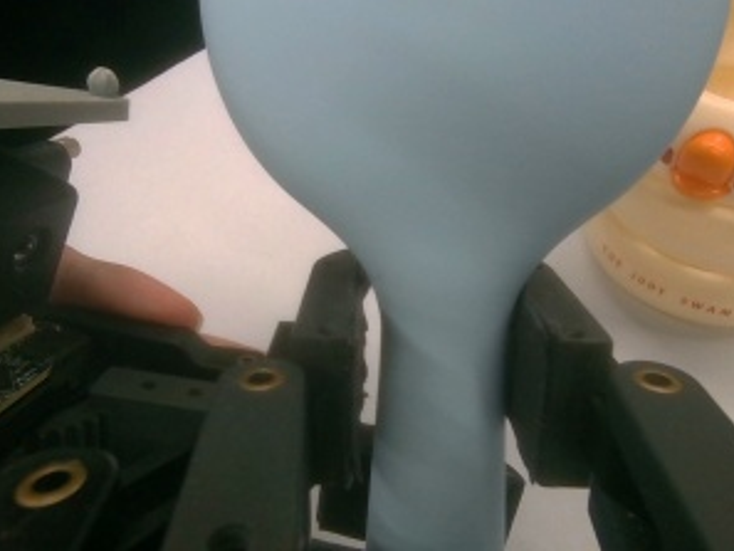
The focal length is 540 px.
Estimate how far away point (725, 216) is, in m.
0.175
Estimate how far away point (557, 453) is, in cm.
7.4
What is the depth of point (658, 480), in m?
0.053
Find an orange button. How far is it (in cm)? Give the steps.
Pixel: (708, 166)
Edges: (705, 129), (705, 198)
Size in pixels = 198 - 129 = 69 px
Physical size ≈ 2.1 cm
Distance from the camera = focal length · physical size / size in pixels = 540 · 2.1 / 69 = 16.4 cm
